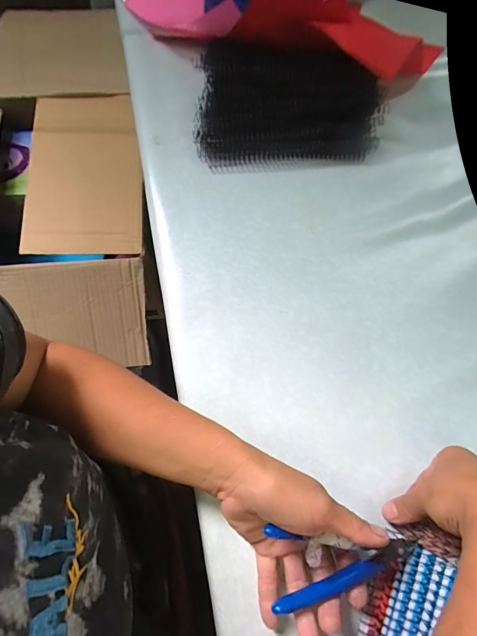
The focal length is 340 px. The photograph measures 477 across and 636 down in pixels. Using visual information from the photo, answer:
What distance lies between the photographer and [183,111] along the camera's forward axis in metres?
0.440

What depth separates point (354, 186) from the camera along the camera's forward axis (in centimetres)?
42.2

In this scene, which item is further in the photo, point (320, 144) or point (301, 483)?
point (320, 144)

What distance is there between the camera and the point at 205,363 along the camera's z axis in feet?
1.125

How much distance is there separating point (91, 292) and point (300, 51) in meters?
0.430

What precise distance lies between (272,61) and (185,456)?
0.457m

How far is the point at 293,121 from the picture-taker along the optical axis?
42.2cm

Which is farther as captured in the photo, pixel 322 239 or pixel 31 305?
pixel 31 305

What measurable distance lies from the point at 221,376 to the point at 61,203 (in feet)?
1.444

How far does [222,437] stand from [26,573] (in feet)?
0.457

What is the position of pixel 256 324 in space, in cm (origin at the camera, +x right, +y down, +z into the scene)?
(1.9, 0.7, 36.1)

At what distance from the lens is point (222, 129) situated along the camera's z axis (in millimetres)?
425

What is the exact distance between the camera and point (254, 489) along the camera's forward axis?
24.2 centimetres

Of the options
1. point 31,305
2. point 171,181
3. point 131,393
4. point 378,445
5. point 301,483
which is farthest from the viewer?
point 31,305

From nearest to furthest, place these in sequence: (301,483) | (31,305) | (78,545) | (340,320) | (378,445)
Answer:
(78,545) < (301,483) < (378,445) < (340,320) < (31,305)

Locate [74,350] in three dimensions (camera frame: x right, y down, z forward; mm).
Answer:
(-145, 29, 304)

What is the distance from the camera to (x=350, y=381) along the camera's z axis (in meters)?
0.343

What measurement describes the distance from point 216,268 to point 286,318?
0.309ft

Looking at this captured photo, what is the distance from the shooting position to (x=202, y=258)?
380 millimetres

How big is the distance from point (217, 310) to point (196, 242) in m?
0.084

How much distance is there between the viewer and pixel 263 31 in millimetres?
438

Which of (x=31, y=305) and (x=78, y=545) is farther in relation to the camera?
(x=31, y=305)

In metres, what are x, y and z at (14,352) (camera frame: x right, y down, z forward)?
(-0.152, 0.023, 0.233)
